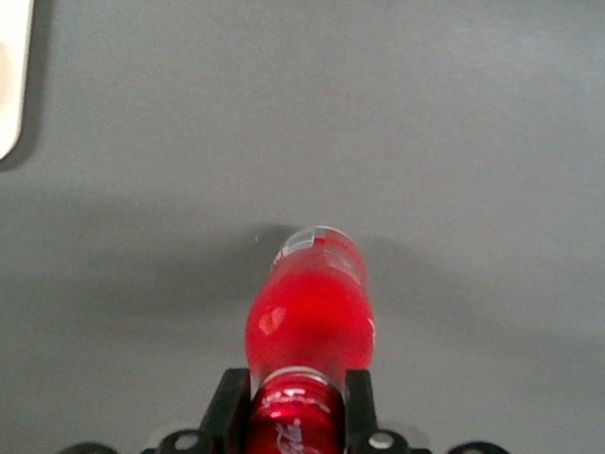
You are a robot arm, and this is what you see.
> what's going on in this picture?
a black gripper is around the neck of a red bottle over a plain grey surface, with part of a pale object in the top left corner.
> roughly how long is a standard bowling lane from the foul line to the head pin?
about 60 feet, or a little over 18 metres.
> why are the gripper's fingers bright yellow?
they're not yellow, they're black.
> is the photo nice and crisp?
not really, it's a bit soft and grainy.
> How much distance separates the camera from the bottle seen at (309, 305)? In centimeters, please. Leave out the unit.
19
